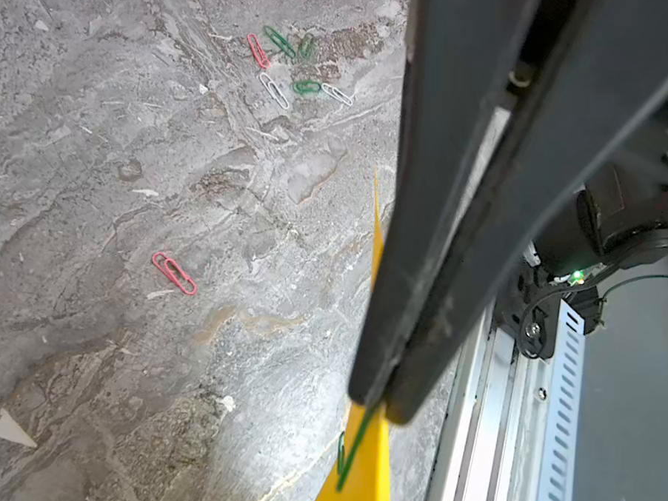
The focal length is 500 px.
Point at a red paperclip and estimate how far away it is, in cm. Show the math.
Position in the image: (171, 267)
Opposite edges: (154, 253), (195, 292)
Span in the image = √((195 − 154)² + (292 − 253)²) = 57 px
Actual span ≈ 2.9 cm
Depth = focal length × actual span / span in the image = 500 × 2.9 / 57 = 25.4 cm
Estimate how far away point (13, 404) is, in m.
0.21
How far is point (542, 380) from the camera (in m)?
0.42
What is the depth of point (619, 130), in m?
0.07
